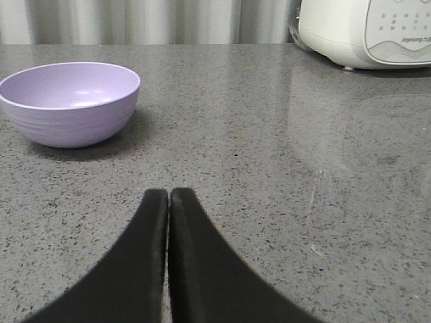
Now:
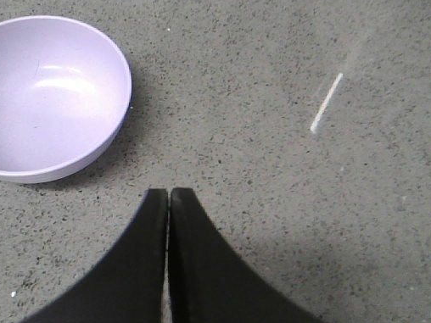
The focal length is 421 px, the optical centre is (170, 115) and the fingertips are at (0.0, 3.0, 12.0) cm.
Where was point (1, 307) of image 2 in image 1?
[28, 216]
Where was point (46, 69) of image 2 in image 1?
[77, 94]
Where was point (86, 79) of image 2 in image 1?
[106, 95]
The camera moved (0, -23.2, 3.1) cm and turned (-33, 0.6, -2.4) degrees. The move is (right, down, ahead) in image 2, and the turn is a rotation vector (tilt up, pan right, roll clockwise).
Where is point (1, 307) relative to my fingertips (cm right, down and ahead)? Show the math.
In image 1: (28, 216)
Lens distortion: small
Without the rotation = (28, 216) rotated by (33, -0.6, 2.4) degrees = (19, -41)
Disparity in y = -41 - 307 = -348 px
Pixels from centre = -41 - 115 = -156 px
Depth = (focal length × move down - pixels from centre × move ahead) / disparity = (421 × (-23.2) - (-156) × 3.1) / (-348) = (-9767.2 - (-483.6)) / (-348) = -9283.6 / (-348) = 26.7 cm
Right of the camera = (x - centre x) × depth / focal length = (1 - 170) × 26.7 / 421 = -10.7 cm
Down from the camera = (y - centre y) × depth / focal length = (307 - 115) × 26.7 / 421 = 12.2 cm
Offset = (right, down, depth) - fingertips = (-10.7, 12.2, 26.7) - (0.0, 3.0, 12.0) = (-10.7, 9.2, 14.7) cm
If I closed now, would that point be between the fingertips? no
